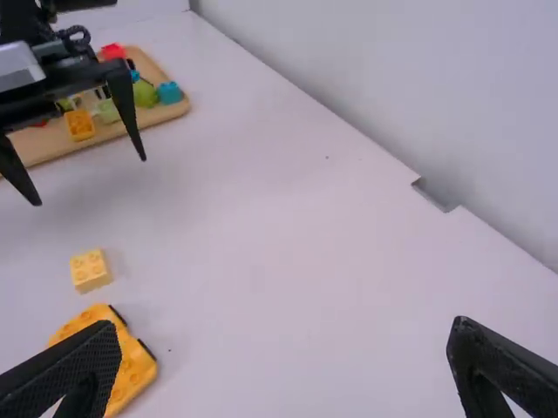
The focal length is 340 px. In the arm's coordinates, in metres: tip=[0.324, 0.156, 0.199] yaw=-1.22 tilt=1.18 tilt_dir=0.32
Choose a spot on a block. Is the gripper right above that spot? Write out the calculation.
Block: at (90, 271)
Going straight down, the gripper lands: below the picture
Gap right in the picture ≈ -0.183 m
Gap up in the picture ≈ 0.148 m
Picture right, in the arm's axes = (cos(yaw), sin(yaw)) = (cos(-1.22), sin(-1.22)) = (0.344, -0.939)
Picture up, in the arm's axes = (-sin(yaw), cos(yaw)) = (0.939, 0.344)
Move = gap right × picture right + gap up × picture up = -0.183 × (0.344, -0.939) + 0.148 × (0.939, 0.344) = (0.076, 0.223) m
Target = tip + move = (0.324, 0.156) + (0.076, 0.223) = (0.400, 0.379) m
Length of the move = √(0.076² + 0.223²) = 0.236 m
Lined up (within 0.02 m)? 0.236 ≥ 0.02, so no
